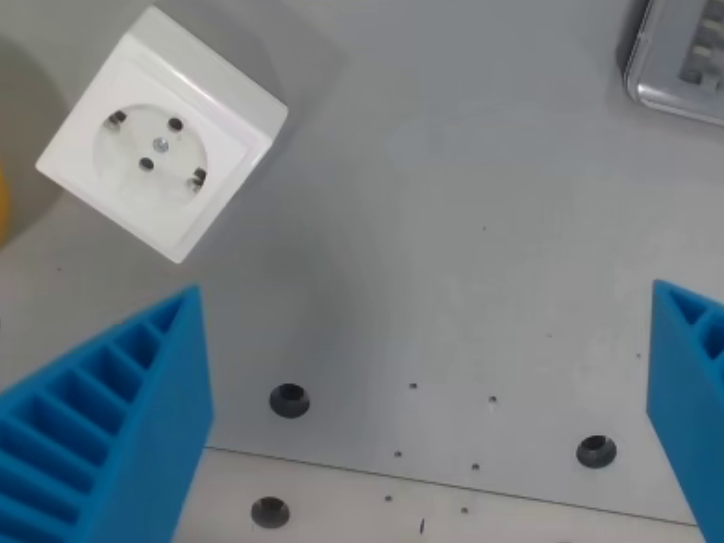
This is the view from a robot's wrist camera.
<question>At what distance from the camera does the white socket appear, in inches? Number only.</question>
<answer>16.3</answer>
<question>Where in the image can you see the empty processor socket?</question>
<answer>not visible</answer>
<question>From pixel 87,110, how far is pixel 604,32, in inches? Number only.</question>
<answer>7.6</answer>
